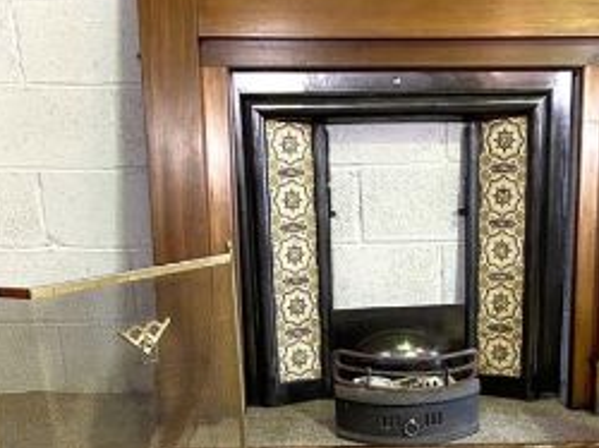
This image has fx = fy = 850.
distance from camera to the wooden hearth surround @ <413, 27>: 230 cm.
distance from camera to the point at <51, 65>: 247 cm.
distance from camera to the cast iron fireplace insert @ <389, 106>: 237 cm.
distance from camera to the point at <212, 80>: 231 cm.
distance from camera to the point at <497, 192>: 247 cm.
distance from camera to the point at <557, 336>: 251 cm.
